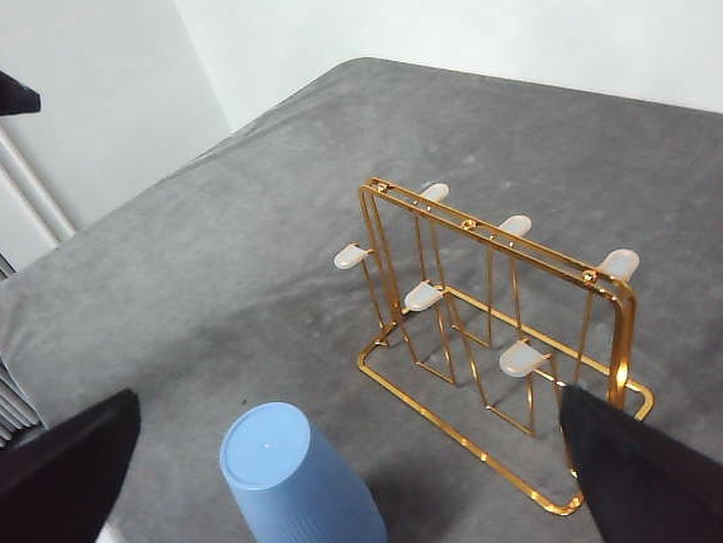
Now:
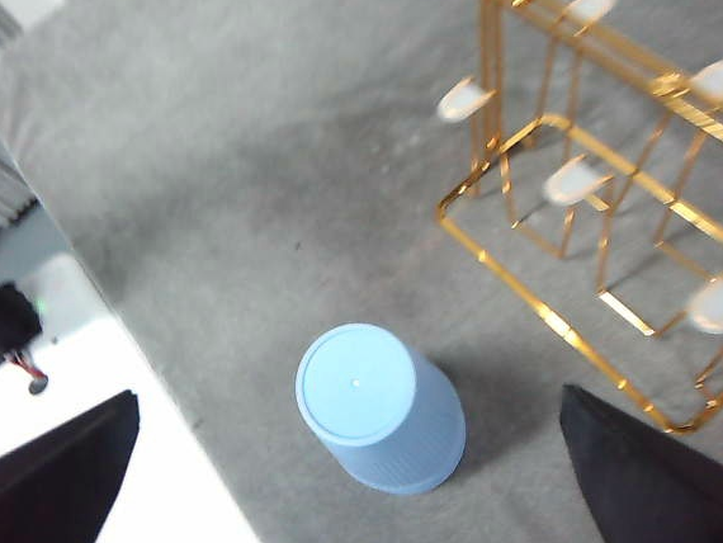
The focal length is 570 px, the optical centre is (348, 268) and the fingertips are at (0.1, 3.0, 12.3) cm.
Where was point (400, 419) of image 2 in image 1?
[296, 465]
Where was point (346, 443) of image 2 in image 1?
[253, 488]
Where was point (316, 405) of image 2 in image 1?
[235, 464]
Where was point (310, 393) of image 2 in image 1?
[231, 457]
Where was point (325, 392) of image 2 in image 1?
[242, 454]
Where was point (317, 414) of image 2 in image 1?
[235, 470]
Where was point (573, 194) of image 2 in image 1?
[424, 301]
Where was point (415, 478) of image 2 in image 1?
out of view
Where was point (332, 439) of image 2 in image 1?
[244, 487]
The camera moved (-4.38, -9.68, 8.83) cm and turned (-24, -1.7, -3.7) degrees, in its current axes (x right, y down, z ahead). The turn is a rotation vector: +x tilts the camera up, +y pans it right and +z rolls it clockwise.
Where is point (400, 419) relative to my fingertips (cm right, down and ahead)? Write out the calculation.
In image 1: (296, 465)
Lens distortion: small
With the camera's turn undone = (296, 465) rotated by (24, 1.7, 3.7) degrees = (311, 216)
Parallax in y = 216 - 419 = -203 px
Pixels from centre = 216 - 268 = -52 px
Depth = (focal length × move down - pixels from centre × move ahead) / parallax = (570 × (-9.68) - (-52) × 8.83) / (-203) = (-5517.6 - (-459.16)) / (-203) = -5058.44 / (-203) = 24.9 cm
Right of the camera = (x - centre x) × depth / focal length = (400 - 348) × 24.9 / 570 = 2.3 cm
Down from the camera = (y - centre y) × depth / focal length = (419 - 268) × 24.9 / 570 = 6.6 cm
Offset = (right, down, depth) - fingertips = (2.3, 6.6, 24.9) - (0.1, 3.0, 12.3) = (2.2, 3.6, 12.6) cm
Is that point where the fingertips would close? no
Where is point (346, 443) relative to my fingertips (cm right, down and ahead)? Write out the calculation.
In image 1: (253, 488)
Lens distortion: small
With the camera's turn undone = (253, 488) rotated by (24, 1.7, 3.7) degrees = (270, 233)
Parallax in y = 233 - 443 = -210 px
Pixels from centre = 233 - 268 = -35 px
Depth = (focal length × move down - pixels from centre × move ahead) / parallax = (570 × (-9.68) - (-35) × 8.83) / (-210) = (-5517.6 - (-309.05)) / (-210) = -5208.55 / (-210) = 24.8 cm
Right of the camera = (x - centre x) × depth / focal length = (346 - 348) × 24.8 / 570 = -0.1 cm
Down from the camera = (y - centre y) × depth / focal length = (443 - 268) × 24.8 / 570 = 7.6 cm
Offset = (right, down, depth) - fingertips = (-0.1, 7.6, 24.8) - (0.1, 3.0, 12.3) = (-0.2, 4.6, 12.5) cm
Is that point where the fingertips would close? no
